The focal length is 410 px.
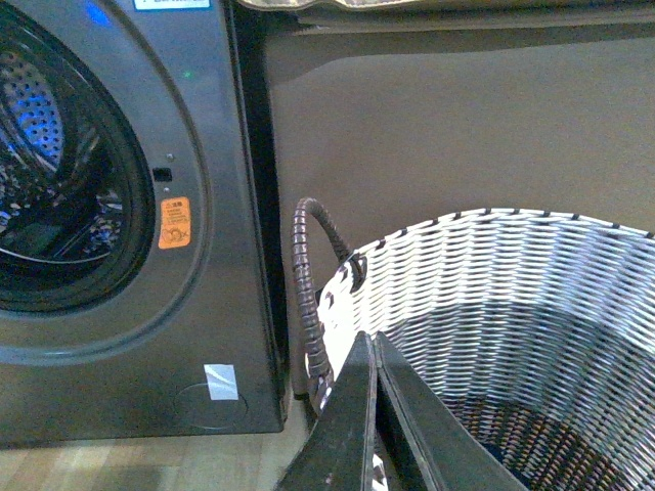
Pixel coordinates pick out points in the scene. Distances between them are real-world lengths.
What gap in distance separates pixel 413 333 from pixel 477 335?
0.282ft

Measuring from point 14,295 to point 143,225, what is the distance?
0.692ft

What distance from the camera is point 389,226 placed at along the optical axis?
459 millimetres

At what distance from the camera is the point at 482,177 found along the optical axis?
426 millimetres

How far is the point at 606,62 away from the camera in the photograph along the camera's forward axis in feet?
1.223

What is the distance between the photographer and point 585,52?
36.8 centimetres

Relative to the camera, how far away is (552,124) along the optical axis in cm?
39.9

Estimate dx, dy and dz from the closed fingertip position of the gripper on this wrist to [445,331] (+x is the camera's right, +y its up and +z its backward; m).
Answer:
(0.129, -0.072, -0.373)

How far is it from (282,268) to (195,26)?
0.272 metres

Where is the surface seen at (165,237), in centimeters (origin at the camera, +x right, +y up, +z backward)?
(-17.8, 1.4, -44.5)

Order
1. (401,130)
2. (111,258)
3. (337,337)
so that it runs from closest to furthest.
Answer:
1. (337,337)
2. (401,130)
3. (111,258)

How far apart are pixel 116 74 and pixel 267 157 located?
0.515 feet

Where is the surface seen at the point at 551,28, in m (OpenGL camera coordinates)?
(0.200, 0.199, -0.361)

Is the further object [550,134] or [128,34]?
[550,134]

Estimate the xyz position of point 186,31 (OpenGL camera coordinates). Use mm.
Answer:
(-119, 184, -340)

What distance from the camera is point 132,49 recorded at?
13.73 inches

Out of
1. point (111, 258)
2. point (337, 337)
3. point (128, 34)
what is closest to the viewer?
point (337, 337)

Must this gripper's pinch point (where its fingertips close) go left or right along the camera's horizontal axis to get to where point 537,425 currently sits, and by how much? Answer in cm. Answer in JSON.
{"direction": "right", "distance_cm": 2.8}

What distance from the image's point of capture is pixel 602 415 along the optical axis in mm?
461

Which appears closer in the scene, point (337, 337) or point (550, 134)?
point (337, 337)

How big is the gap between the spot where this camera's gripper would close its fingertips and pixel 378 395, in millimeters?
20

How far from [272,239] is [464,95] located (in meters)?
0.253

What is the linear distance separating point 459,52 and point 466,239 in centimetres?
18.1

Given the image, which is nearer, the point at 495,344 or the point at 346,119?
the point at 346,119

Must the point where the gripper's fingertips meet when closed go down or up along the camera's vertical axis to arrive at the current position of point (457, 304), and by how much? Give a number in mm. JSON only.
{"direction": "down", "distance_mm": 39}

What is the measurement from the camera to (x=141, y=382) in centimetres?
55.6

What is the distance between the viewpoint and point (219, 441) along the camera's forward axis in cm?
6.3
